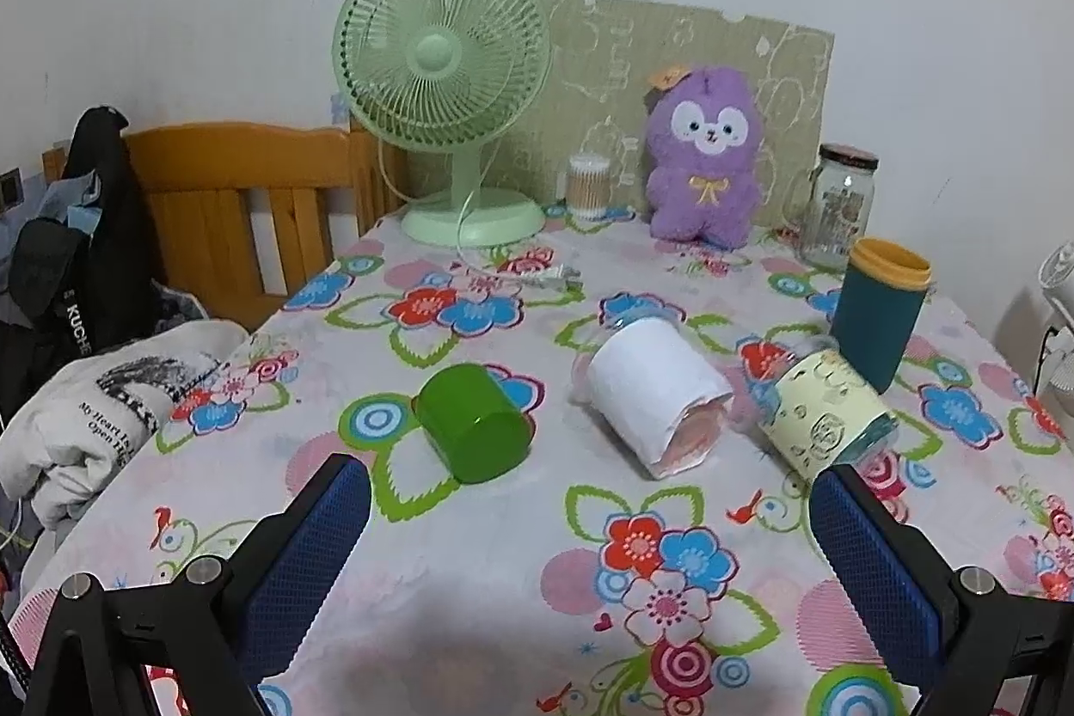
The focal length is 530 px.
Set down on a tray, which would leave less free space on it, the purple plush toy or the green cup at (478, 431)?
The purple plush toy.

If you removed whichever of the purple plush toy or the green cup is further right in the image, which would remain?
The green cup.

The purple plush toy would fall on which page of a book spread, right or left, if the image is printed mirrored?
Left.

If a lamp at the camera lit two equally pale objects, which would get less light, the purple plush toy or the green cup?
The purple plush toy.

A scanner reads this picture one horizontal line at a time, beginning with the bottom line. Which of the purple plush toy or the green cup does it reach first?
The green cup.

In a depth image where larger numbers mean farther from the camera, which would have the larger value, the green cup or the purple plush toy?
The purple plush toy.

